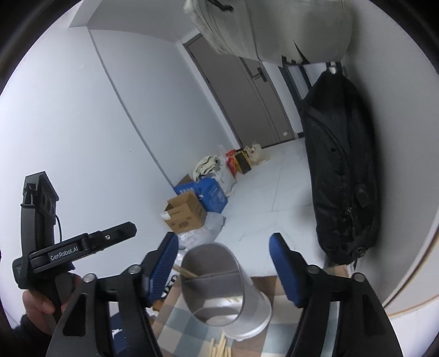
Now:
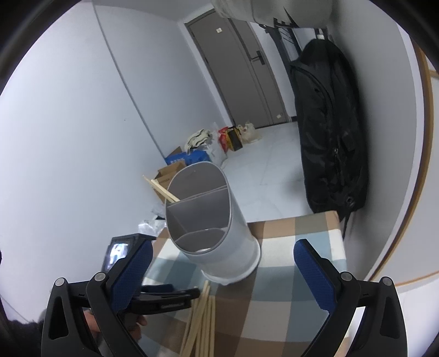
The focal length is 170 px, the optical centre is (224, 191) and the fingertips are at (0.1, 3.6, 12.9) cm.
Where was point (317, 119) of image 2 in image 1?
[332, 182]
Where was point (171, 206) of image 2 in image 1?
[187, 281]
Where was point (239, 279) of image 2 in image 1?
[252, 335]
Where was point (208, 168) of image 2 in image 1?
[217, 250]
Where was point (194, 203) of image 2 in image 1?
[208, 281]
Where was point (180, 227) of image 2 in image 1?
[196, 298]
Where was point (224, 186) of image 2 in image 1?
[235, 270]
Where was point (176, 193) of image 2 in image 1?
[190, 268]
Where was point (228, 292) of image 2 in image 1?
[242, 346]
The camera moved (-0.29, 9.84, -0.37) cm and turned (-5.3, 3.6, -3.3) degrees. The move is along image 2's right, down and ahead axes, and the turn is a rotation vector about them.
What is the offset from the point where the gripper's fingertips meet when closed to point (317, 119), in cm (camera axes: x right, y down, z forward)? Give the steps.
In image 1: (332, 182)
Lens distortion: too large to triangulate
Estimated depth ~ 25.0 cm
Right of the camera ~ 16.4 cm
Down from the camera ~ -12.8 cm
From the fingertips = (right, down, depth) - fingertips = (16.4, -12.8, 25.0) - (0.1, 3.6, 12.9) = (16.3, -16.4, 12.1) cm
Is that point where the fingertips would close? no
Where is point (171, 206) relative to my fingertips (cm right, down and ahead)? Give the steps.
In image 1: (187, 281)
Lens distortion: too large to triangulate
Estimated depth ~ 25.9 cm
Right of the camera ~ -8.4 cm
Down from the camera ~ 2.4 cm
From the fingertips = (right, down, depth) - fingertips = (-8.4, 2.4, 25.9) - (0.1, 3.6, 12.9) = (-8.5, -1.2, 13.0) cm
Is that point where the fingertips would close? no
